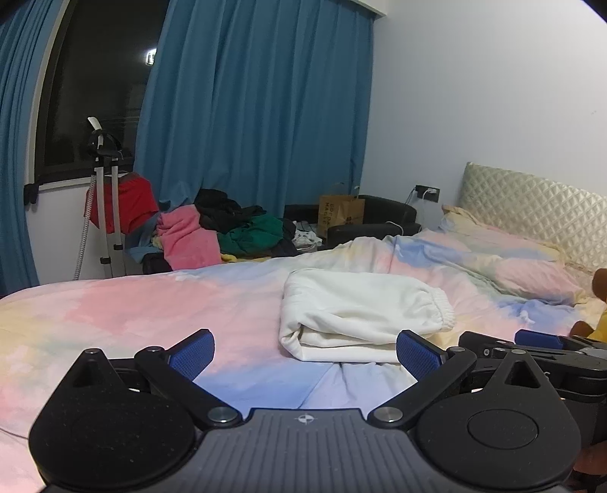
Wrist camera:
Input: Which is more close to camera, the point at (218, 305) or the point at (488, 195)? Tell me briefly.
Output: Pretty sure it's the point at (218, 305).
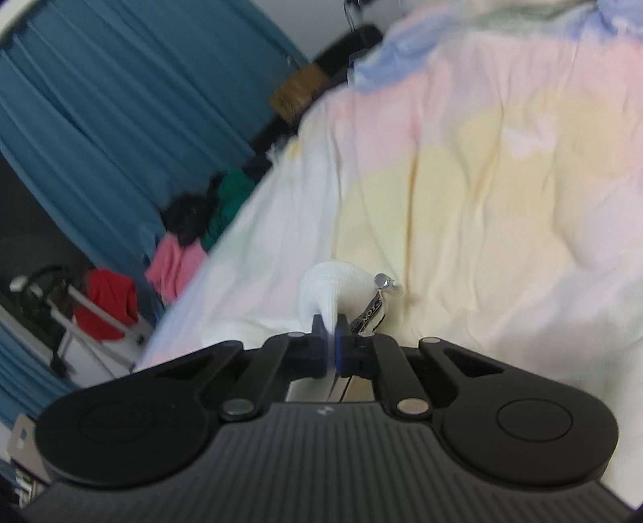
Input: Which is more close to camera, the point at (196, 324) or the point at (377, 193)? Tell me briefly.
Output: Pretty sure it's the point at (377, 193).
